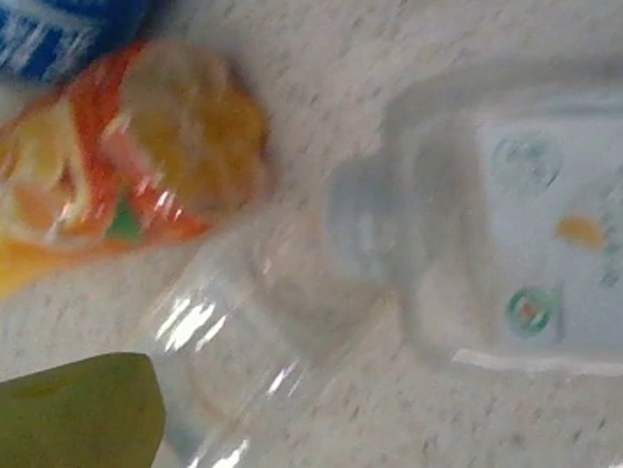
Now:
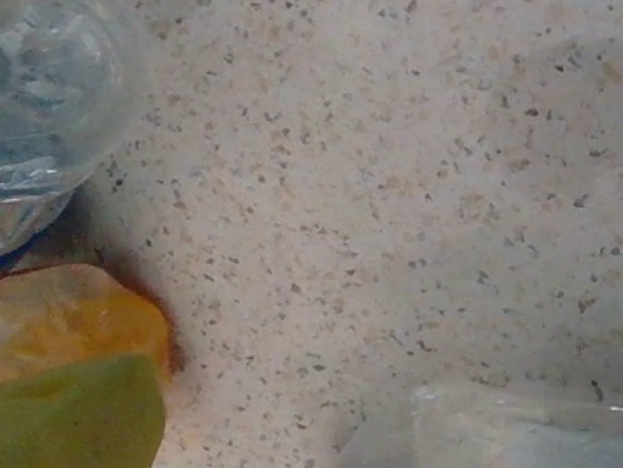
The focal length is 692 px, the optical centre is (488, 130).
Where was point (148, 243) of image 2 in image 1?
[229, 10]
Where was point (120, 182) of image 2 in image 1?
out of view
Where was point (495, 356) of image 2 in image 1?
[524, 50]
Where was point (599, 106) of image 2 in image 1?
out of view
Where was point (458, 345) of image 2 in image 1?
[494, 47]
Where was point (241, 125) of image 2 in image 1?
out of view
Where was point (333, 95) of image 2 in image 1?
out of view
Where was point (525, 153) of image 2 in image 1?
out of view
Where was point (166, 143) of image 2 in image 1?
out of view
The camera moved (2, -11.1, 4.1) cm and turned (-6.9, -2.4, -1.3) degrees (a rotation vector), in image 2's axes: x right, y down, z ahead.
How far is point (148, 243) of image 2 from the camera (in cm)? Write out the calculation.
In image 1: (229, 10)
Lens distortion: small
With the camera's turn undone = (229, 10) rotated by (6.9, 2.4, 1.3) degrees = (258, -81)
Parallax in y = -81 - 243 = -324 px
Pixels from centre = -81 - 130 = -211 px
Depth = (focal length * move down - pixels from centre * move ahead) / parallax = (692 * (-11.1) - (-211) * 4.1) / (-324) = (-7681.2 - (-865.1)) / (-324) = -6816.1 / (-324) = 21.0 cm
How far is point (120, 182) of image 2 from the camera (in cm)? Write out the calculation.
In image 1: out of view, so can't triangulate
Depth: about 20.7 cm
